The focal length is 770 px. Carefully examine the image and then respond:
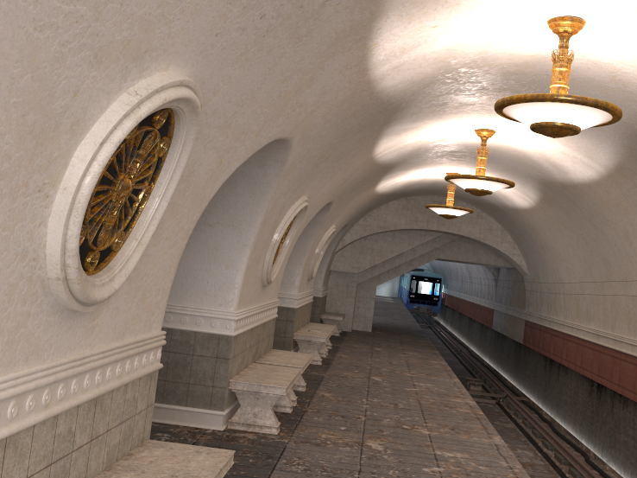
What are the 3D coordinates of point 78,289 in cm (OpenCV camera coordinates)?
(-106, 23, 347)

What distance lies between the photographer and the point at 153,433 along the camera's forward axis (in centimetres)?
757

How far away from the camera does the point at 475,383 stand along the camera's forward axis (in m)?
20.2

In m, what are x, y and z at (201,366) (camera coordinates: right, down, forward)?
(-1.21, 1.32, 8.06)

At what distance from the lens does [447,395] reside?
12.1 m

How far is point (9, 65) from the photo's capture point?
2417 mm

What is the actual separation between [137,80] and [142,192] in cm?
87

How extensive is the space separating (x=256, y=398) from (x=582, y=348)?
353 inches

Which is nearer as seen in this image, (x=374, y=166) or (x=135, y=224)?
(x=135, y=224)

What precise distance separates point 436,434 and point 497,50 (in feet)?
14.8

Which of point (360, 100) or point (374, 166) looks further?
point (374, 166)

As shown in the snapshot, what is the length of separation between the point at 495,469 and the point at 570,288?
9.18m

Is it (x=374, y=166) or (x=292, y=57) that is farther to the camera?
(x=374, y=166)

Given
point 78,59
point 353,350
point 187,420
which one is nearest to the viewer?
point 78,59

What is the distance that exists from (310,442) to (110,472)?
3676 mm

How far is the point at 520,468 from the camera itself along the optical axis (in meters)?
7.73

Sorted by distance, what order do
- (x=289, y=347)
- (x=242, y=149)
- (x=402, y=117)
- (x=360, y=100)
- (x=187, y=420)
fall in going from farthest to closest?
(x=289, y=347) → (x=402, y=117) → (x=187, y=420) → (x=360, y=100) → (x=242, y=149)

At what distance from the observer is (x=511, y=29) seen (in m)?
6.35

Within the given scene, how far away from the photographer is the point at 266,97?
5.13m

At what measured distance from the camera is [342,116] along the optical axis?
7.44 m

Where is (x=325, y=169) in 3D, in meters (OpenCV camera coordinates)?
(0.09, -0.86, 9.49)

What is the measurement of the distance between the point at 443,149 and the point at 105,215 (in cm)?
965

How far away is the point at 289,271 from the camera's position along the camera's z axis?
14.1 meters
